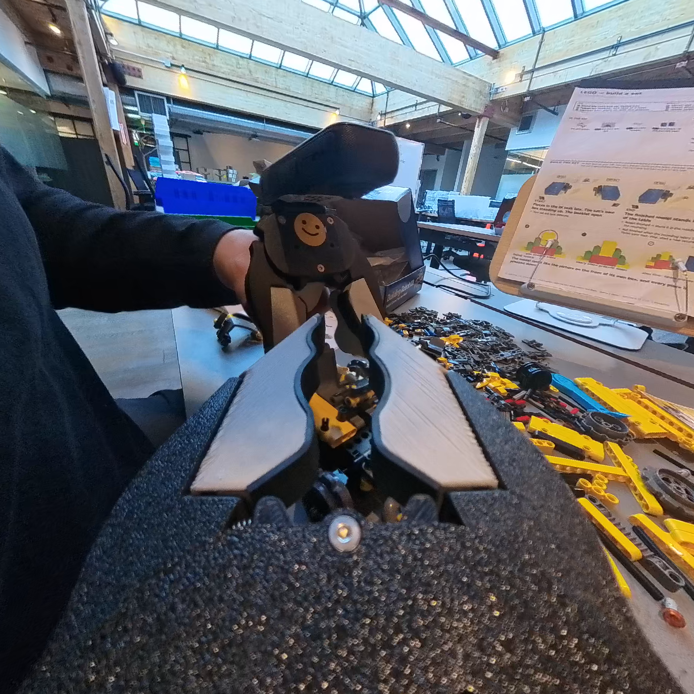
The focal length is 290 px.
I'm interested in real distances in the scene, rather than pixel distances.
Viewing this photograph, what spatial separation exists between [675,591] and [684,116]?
0.717 meters

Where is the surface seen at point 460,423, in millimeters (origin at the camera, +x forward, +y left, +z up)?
(79, -31, -21)

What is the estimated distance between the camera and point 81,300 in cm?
28.8

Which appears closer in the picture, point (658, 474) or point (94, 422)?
point (94, 422)

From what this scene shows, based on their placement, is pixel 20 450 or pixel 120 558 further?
pixel 20 450

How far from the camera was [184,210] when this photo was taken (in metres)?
0.881

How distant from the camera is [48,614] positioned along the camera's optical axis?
127 mm

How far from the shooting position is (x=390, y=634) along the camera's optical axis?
0.133 feet

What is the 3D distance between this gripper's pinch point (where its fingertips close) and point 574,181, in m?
0.598

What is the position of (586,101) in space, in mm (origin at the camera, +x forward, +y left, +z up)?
(555, -457, 468)

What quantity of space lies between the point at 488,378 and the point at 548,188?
41.7 cm

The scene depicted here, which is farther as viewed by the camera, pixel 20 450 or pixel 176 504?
pixel 20 450

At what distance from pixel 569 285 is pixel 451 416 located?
0.542 m

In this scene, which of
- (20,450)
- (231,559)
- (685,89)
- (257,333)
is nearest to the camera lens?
(231,559)

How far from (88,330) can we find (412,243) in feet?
6.948

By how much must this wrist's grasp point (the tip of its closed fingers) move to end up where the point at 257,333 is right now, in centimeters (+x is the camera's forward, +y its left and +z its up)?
(23.4, 11.8, 0.3)

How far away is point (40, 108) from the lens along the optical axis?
15.514 ft

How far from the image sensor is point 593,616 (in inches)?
1.78

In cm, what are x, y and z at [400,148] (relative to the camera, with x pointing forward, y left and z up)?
(314.4, -58.0, 214.5)

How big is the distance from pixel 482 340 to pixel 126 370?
1648 millimetres

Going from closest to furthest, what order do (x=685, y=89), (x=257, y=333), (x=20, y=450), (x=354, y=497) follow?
(x=20, y=450)
(x=354, y=497)
(x=257, y=333)
(x=685, y=89)

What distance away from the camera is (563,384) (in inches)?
13.51

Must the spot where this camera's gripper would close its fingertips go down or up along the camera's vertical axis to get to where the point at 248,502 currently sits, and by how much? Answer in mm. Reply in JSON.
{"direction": "down", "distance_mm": 47}

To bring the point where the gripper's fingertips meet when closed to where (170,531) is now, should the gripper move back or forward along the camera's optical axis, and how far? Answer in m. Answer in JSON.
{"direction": "back", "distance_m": 0.097}

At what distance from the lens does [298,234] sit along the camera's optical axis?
21.0 cm

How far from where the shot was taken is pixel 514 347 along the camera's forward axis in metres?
0.422

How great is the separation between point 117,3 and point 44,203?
7738 millimetres
